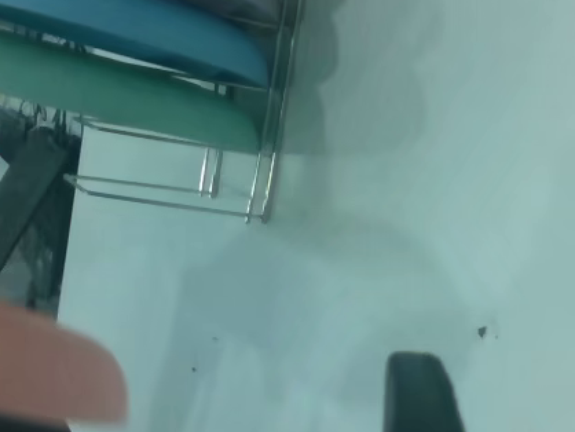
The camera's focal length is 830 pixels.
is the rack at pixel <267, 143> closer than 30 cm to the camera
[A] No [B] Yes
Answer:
[A] No
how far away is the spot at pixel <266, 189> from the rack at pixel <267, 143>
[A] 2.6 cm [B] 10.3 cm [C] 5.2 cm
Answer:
[A] 2.6 cm
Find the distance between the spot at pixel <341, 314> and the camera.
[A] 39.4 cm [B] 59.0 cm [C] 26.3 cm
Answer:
[A] 39.4 cm
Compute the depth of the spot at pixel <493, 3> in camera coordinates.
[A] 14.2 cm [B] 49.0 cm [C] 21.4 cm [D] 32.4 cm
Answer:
[D] 32.4 cm
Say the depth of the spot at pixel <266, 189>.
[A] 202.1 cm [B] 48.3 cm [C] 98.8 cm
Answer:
[B] 48.3 cm
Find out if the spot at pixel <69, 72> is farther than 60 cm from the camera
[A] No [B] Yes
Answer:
[A] No
